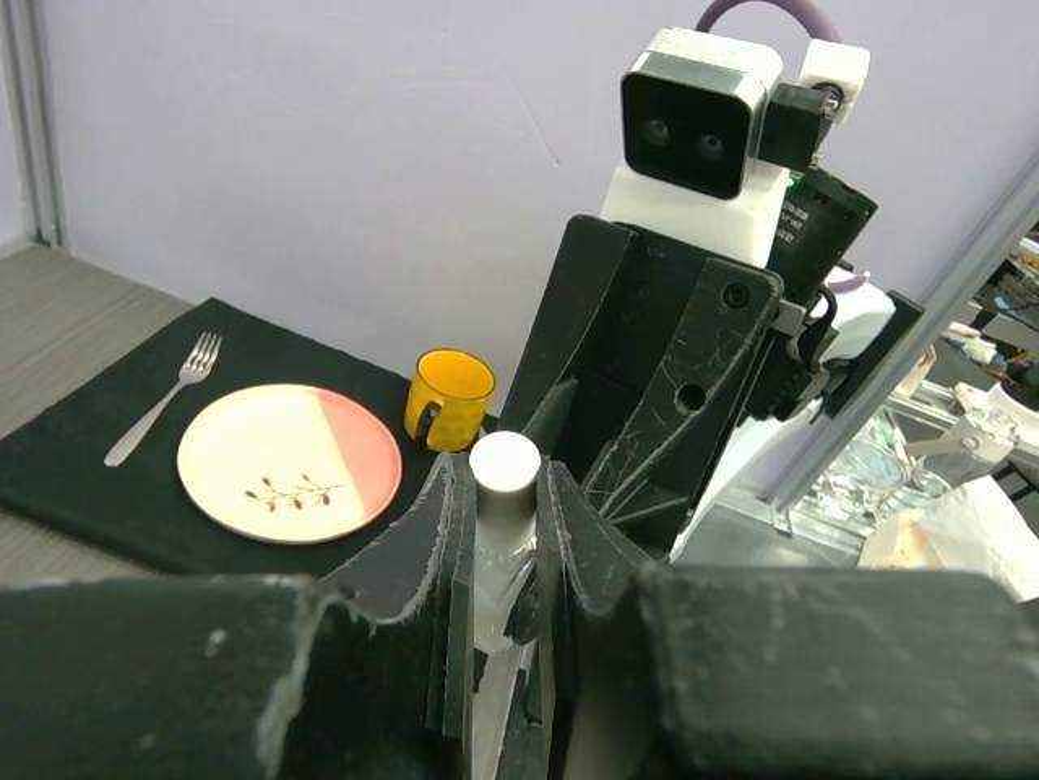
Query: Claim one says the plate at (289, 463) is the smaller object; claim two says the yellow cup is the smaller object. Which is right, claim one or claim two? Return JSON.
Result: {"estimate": "claim two"}
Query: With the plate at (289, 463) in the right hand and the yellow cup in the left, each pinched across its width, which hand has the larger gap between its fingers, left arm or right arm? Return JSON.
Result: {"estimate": "right arm"}
